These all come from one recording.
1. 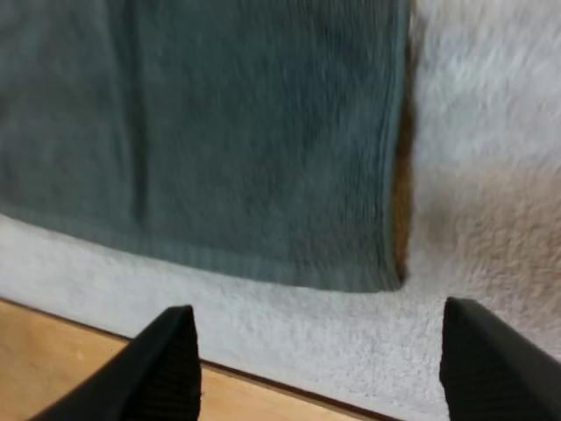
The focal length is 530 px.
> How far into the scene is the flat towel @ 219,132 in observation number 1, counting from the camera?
25.1 cm.
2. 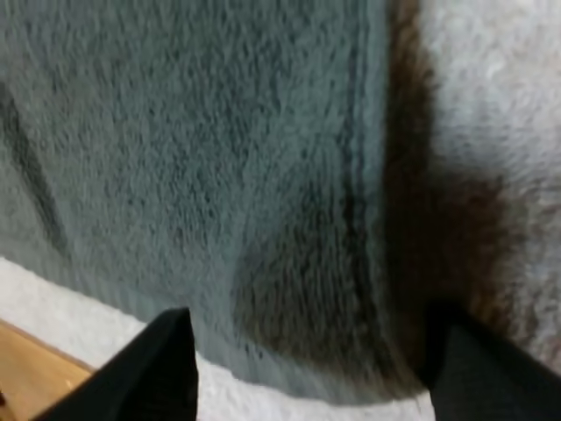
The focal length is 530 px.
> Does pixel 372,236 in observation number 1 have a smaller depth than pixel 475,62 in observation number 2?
No.
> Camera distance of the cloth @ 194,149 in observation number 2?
13.6 cm.
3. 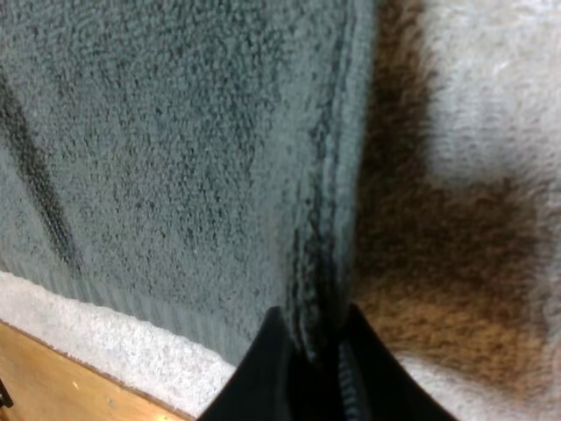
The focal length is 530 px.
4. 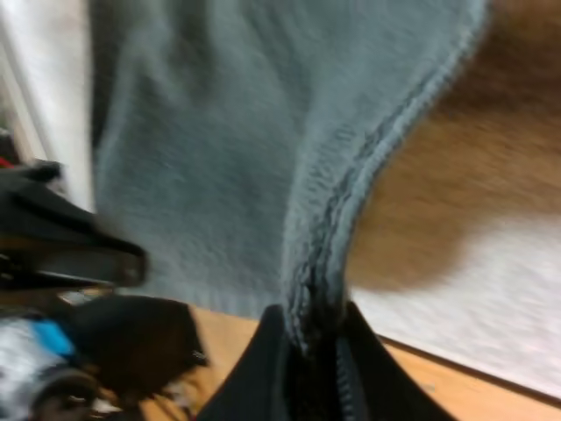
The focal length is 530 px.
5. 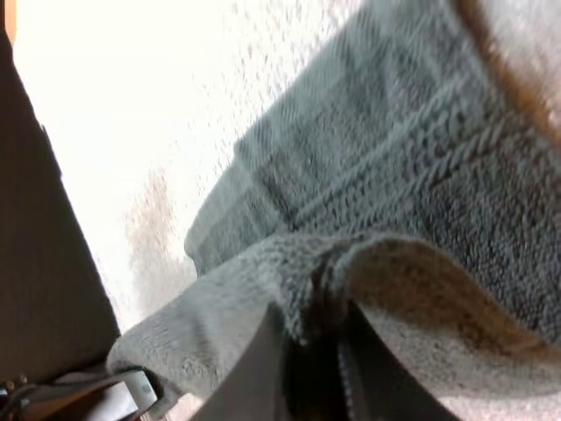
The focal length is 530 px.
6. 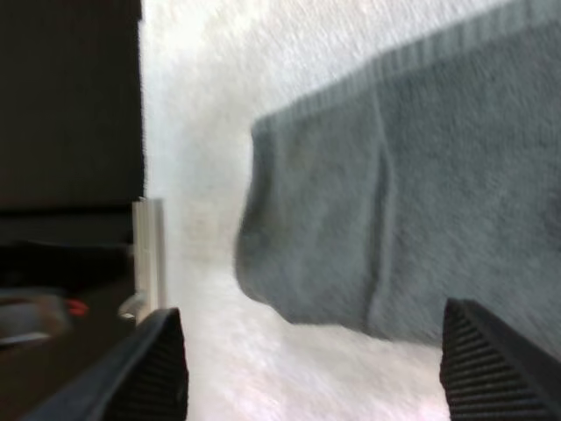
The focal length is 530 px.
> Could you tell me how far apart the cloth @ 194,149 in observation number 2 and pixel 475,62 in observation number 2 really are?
7.3 cm.
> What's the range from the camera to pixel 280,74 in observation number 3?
11.0 cm.
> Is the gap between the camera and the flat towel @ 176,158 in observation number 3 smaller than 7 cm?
No.
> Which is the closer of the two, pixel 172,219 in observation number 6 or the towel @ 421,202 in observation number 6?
The towel @ 421,202 in observation number 6.
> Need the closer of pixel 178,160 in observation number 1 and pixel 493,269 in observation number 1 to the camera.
Pixel 493,269 in observation number 1.
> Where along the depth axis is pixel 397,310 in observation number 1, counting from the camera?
21.5 cm.
